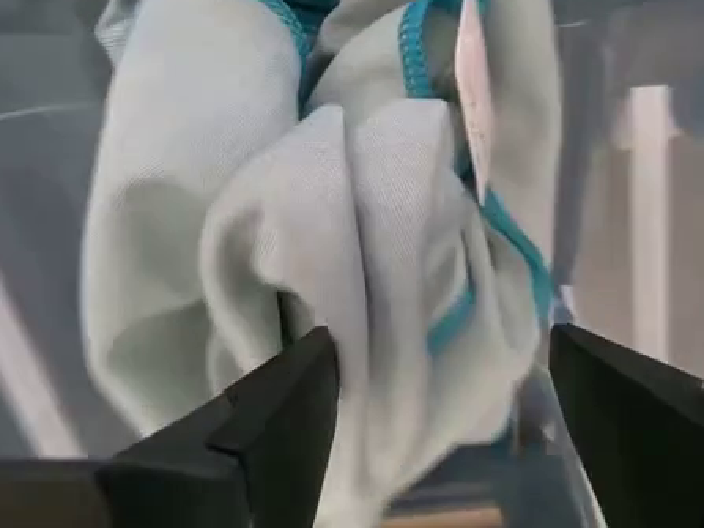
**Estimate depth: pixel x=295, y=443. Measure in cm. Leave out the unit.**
7.7

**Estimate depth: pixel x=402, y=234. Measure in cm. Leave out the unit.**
11.1

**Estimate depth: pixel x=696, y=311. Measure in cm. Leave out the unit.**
29.2

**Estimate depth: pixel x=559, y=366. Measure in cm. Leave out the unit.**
9.5

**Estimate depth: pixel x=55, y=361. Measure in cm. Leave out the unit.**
25.8

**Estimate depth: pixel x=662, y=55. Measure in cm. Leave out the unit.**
24.2

